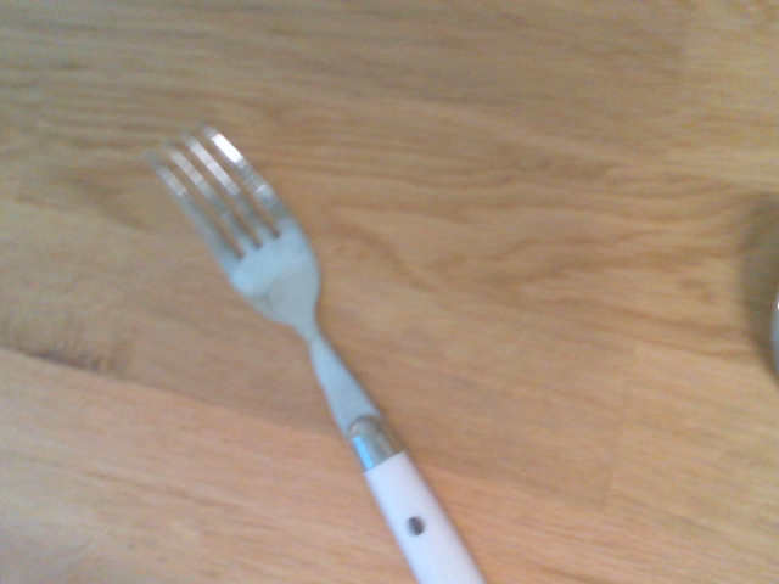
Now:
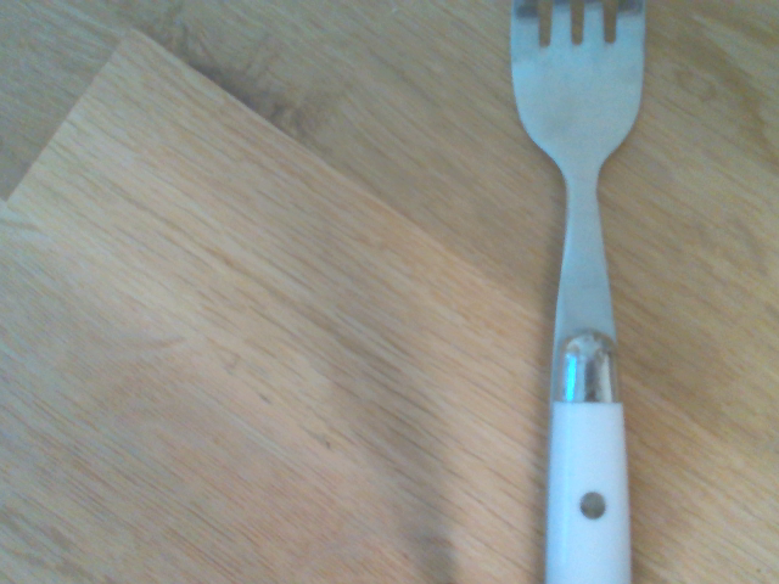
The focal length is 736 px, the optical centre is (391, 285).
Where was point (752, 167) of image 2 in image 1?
[408, 290]
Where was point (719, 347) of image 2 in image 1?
[431, 414]
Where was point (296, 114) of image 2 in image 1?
[109, 362]
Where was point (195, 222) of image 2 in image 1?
[71, 458]
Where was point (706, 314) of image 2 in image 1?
[416, 396]
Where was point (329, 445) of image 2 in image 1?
[214, 574]
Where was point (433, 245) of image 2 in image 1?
[232, 415]
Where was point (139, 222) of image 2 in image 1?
[35, 472]
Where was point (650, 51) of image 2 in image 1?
[319, 238]
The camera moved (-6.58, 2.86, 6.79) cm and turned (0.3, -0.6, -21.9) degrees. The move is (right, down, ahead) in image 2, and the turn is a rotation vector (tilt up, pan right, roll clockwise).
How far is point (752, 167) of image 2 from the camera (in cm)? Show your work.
Match in image 1: (408, 290)
Lens distortion: small
Without the rotation = (408, 290) rotated by (-0.3, 0.6, 21.9) degrees = (412, 301)
Parallax in x = 412 - 752 = -340 px
Pixels from centre = 412 - 391 = 21 px
Depth = (focal length * move right - pixels from centre * move ahead) / parallax = (736 * (-6.58) - 21 * 6.79) / (-340) = (-4842.88 - 142.59) / (-340) = -4985.47 / (-340) = 14.7 cm
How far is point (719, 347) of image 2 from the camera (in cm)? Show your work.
Match in image 1: (431, 414)
Lens distortion: small
Without the rotation = (431, 414) rotated by (-0.3, 0.6, 21.9) degrees = (387, 425)
Parallax in x = 387 - 719 = -332 px
Pixels from centre = 387 - 391 = -4 px
Depth = (focal length * move right - pixels from centre * move ahead) / parallax = (736 * (-6.58) - (-4) * 6.79) / (-332) = (-4842.88 - (-27.16)) / (-332) = -4815.72 / (-332) = 14.5 cm
